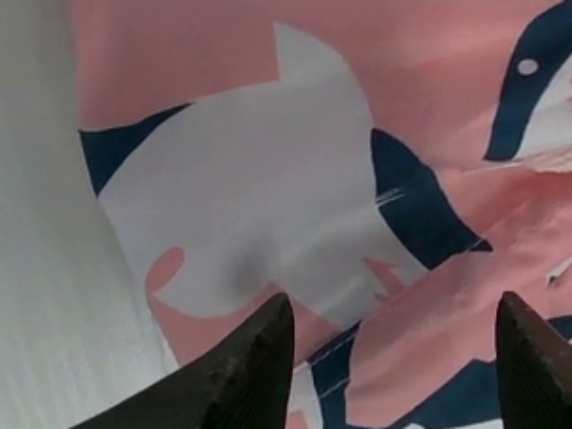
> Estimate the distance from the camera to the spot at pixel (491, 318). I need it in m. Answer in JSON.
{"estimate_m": 0.174}
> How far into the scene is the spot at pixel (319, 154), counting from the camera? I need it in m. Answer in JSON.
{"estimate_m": 0.168}
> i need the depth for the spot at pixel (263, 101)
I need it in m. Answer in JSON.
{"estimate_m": 0.164}
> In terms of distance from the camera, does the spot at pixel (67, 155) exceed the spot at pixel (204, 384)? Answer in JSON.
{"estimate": true}
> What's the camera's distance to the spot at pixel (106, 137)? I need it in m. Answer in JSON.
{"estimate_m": 0.164}
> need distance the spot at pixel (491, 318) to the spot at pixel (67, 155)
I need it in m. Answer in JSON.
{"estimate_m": 0.110}
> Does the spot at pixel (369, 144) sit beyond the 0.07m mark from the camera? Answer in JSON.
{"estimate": true}
